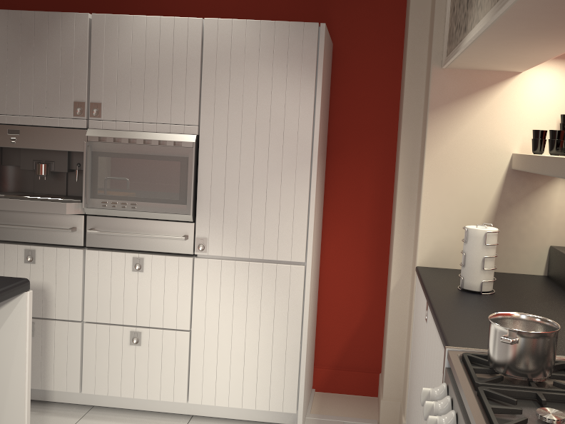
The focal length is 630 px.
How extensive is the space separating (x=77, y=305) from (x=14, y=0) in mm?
2126

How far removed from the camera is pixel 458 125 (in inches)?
129

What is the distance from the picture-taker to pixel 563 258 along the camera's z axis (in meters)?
3.04

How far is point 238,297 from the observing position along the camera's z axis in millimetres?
3514

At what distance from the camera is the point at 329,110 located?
406 centimetres

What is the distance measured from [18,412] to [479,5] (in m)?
2.44

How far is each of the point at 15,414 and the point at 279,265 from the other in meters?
1.44

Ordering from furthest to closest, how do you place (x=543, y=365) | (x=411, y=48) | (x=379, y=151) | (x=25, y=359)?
1. (x=379, y=151)
2. (x=411, y=48)
3. (x=25, y=359)
4. (x=543, y=365)

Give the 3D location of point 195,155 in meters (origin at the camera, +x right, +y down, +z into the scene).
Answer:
(-0.47, -0.31, 3.44)

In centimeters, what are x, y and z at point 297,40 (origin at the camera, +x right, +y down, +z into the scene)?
(8, -91, 332)

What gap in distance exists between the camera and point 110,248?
11.8 feet

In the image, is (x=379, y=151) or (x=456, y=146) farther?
(x=379, y=151)

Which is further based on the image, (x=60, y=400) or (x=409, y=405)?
(x=60, y=400)

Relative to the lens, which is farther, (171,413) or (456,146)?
(171,413)

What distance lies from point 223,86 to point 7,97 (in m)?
1.22

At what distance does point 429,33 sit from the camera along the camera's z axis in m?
3.46

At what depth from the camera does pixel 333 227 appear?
4.14m

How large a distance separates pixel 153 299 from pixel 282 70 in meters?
1.45

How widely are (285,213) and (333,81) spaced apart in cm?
109

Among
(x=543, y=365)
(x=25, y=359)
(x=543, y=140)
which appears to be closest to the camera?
(x=543, y=365)

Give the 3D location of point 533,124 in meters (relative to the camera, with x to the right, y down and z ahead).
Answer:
(1.31, -0.46, 3.23)

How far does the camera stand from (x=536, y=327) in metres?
1.90

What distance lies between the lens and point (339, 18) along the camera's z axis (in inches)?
157
